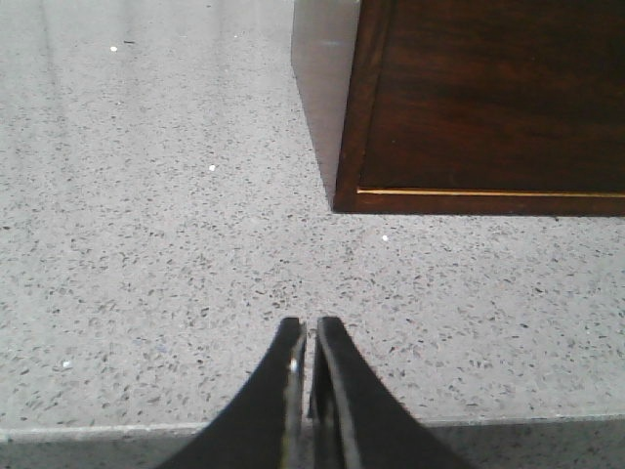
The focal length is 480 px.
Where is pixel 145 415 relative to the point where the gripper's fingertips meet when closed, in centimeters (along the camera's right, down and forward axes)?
(-5.3, 3.0, 3.7)

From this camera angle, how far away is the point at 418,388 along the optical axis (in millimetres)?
171

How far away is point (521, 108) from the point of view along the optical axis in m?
0.230

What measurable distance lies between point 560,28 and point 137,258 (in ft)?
0.683

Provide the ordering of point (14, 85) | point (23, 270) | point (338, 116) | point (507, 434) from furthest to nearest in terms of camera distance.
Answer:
point (14, 85), point (338, 116), point (23, 270), point (507, 434)

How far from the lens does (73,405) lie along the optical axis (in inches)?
6.06

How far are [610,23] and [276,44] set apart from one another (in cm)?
34.3

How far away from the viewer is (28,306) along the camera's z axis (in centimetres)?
18.5

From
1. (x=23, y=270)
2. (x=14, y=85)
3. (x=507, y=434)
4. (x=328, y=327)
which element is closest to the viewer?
(x=328, y=327)

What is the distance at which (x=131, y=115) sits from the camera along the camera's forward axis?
1.063 feet

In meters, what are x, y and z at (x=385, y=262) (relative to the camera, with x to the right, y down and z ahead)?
(0.033, 0.022, 0.223)

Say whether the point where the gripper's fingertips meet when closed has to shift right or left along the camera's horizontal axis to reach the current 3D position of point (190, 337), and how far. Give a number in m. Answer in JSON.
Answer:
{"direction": "left", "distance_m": 0.045}

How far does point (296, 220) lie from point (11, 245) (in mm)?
127

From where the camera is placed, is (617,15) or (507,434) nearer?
(507,434)

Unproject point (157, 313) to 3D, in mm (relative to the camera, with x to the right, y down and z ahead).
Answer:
(-60, 38, 186)

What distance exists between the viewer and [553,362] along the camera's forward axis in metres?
0.184

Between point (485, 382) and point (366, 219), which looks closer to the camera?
point (485, 382)

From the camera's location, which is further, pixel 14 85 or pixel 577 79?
pixel 14 85

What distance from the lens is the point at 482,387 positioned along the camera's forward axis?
17.3cm

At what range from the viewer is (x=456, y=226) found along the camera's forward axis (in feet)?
0.824

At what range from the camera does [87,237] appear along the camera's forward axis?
0.718 ft

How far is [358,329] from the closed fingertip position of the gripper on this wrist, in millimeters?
77

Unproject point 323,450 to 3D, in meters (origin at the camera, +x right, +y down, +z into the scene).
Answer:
(0.002, 0.046, 0.094)

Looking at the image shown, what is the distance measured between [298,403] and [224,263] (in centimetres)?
14.0

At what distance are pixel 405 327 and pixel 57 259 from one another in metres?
0.149

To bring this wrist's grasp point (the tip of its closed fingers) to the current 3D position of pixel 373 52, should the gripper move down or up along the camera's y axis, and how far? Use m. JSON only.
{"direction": "up", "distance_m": 0.103}

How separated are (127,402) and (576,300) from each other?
185mm
